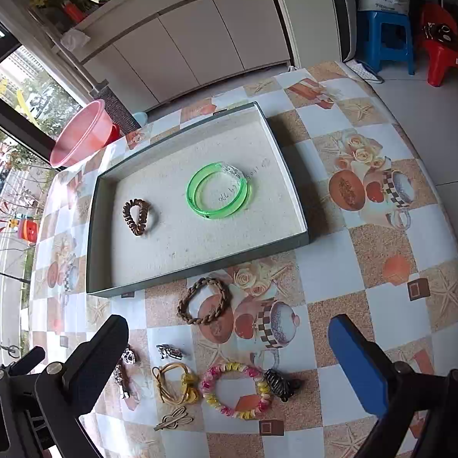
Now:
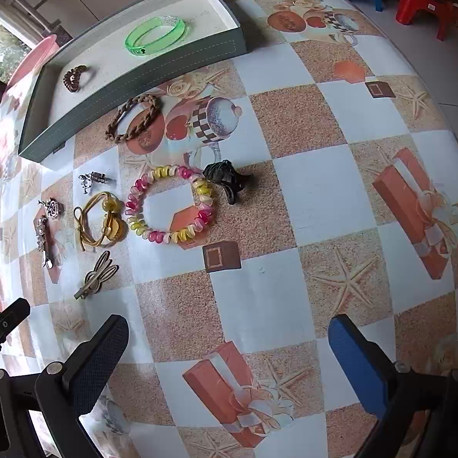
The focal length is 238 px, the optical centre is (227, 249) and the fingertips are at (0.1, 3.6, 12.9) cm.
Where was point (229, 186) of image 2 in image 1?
[283, 395]
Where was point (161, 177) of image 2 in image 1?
[232, 370]
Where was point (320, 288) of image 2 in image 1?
[333, 448]
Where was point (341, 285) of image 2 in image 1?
[347, 447]
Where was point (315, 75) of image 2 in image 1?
[366, 278]
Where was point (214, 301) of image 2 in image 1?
[262, 450]
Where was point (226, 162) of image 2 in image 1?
[284, 380]
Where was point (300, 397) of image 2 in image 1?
out of view
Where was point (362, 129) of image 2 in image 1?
[392, 337]
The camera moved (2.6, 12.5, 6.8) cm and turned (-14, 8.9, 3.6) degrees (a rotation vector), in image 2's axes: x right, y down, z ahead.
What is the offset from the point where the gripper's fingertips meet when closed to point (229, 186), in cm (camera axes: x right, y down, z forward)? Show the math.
Match in image 1: (283, 395)
Lens distortion: too large to triangulate
Estimated depth ≈ 15.3 cm
Right of the camera ≈ 0.1 cm
Down from the camera ≈ -4.2 cm
From the fingertips = (right, down, depth) - fingertips = (0.1, -4.2, 15.3) - (0.1, 3.6, 12.9) = (0.0, -7.8, 2.4) cm
Is that point where the fingertips would close? no
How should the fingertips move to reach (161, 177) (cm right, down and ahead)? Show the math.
Match in image 1: (232, 370)
Lens distortion: too large to triangulate
Estimated depth ≈ 17.9 cm
Right of the camera ≈ -5.3 cm
Down from the camera ≈ -5.8 cm
From the fingertips = (right, down, depth) - fingertips = (-5.3, -5.8, 17.9) - (0.1, 3.6, 12.9) = (-5.4, -9.4, 5.0) cm
Is that point where the fingertips would close? no
